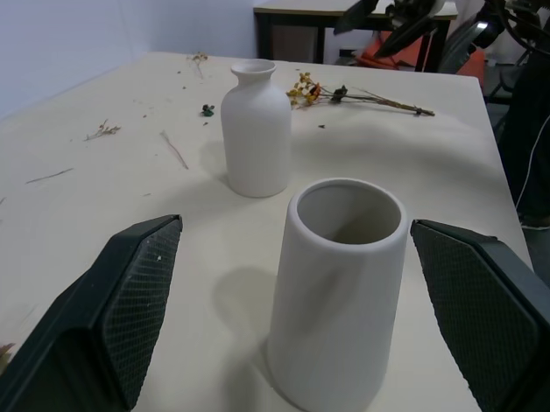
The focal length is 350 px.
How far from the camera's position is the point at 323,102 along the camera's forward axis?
585 millimetres

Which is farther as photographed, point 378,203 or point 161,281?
point 378,203

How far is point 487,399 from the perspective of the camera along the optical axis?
6.8 cm

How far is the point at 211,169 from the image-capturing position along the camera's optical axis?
42.3cm

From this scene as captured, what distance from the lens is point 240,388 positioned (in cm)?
20.9

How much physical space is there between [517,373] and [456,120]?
0.547 metres

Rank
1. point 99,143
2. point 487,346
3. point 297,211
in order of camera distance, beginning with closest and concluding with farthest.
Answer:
point 487,346, point 297,211, point 99,143

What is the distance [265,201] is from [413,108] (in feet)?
1.068

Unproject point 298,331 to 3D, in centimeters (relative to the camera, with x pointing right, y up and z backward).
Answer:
(1.2, -6.4, -17.6)

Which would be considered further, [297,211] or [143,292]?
[297,211]

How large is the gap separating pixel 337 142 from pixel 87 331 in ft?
1.461

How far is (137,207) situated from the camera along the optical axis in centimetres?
36.6

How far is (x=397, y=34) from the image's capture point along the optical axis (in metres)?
0.376

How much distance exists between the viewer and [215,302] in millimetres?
262

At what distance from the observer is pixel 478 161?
1.411ft

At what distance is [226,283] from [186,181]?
168 millimetres

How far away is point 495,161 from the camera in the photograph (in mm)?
428

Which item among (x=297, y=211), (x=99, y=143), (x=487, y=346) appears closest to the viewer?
(x=487, y=346)

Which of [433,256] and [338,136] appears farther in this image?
[338,136]

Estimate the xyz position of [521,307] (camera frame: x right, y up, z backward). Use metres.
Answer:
(0.044, -0.018, -0.061)

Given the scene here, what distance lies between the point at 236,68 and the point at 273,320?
0.781ft

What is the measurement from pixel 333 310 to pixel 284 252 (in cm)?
3.6

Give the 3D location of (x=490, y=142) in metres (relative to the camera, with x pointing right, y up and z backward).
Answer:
(0.295, 0.088, -0.469)
